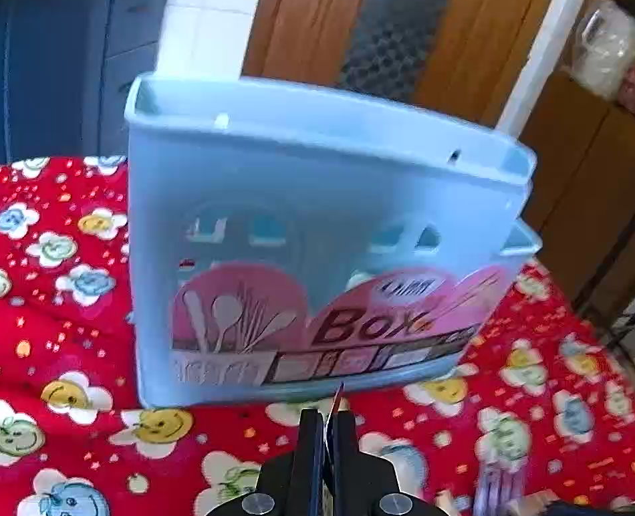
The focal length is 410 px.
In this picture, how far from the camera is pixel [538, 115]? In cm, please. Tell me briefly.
Pixel [538, 115] has a depth from the camera of 110.1 cm.
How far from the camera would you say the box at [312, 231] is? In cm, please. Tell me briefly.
From the lens, the box at [312, 231] is about 13.2 cm away.
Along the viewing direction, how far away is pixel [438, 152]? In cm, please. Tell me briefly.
From the lens, pixel [438, 152] is about 20.3 cm away.
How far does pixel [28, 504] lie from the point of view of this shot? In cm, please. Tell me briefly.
Looking through the camera, pixel [28, 504] is about 10.8 cm away.
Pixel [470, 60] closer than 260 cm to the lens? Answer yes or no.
yes
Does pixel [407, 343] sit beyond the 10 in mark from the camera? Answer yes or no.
no
